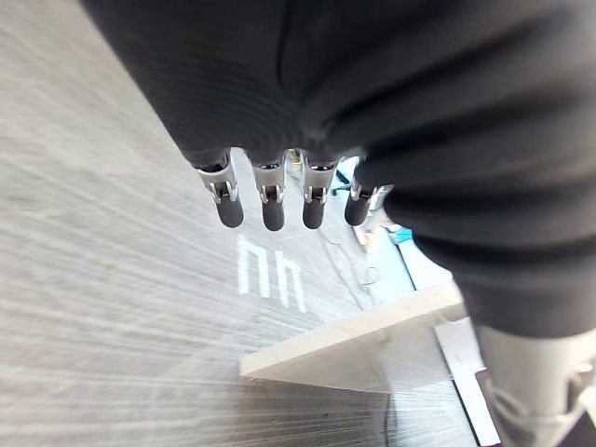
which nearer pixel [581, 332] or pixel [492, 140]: pixel [492, 140]
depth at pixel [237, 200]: 168mm
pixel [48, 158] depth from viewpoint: 153mm
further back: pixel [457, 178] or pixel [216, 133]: pixel [216, 133]
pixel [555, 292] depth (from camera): 68mm
